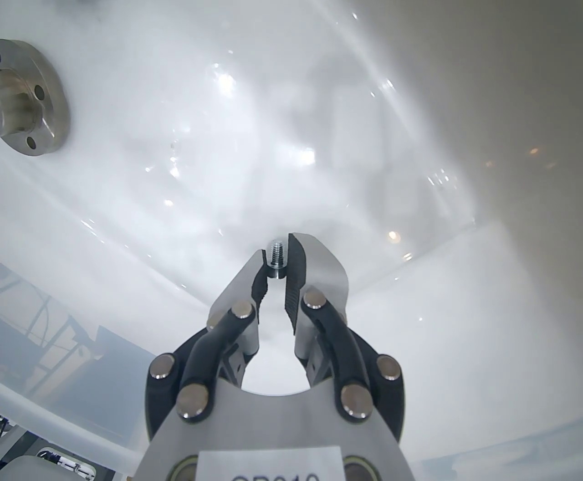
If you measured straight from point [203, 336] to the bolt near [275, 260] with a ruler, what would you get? About 5.6 cm.
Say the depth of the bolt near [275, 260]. About 12.2 cm.
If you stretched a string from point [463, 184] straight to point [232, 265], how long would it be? About 15.1 cm.
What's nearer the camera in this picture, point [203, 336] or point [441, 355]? Point [203, 336].
